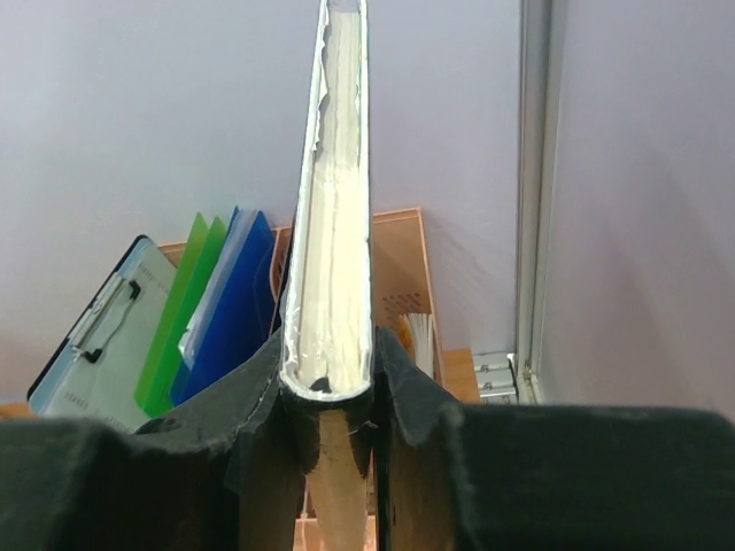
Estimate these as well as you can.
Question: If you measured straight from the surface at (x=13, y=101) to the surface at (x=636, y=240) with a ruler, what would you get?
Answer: 55.2 cm

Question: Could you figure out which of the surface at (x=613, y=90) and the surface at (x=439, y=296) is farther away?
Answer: the surface at (x=439, y=296)

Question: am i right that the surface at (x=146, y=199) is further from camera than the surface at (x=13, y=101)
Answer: yes

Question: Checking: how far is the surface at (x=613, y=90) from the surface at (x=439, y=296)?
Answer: 37.6 cm

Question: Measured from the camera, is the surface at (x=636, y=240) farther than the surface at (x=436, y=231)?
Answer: no

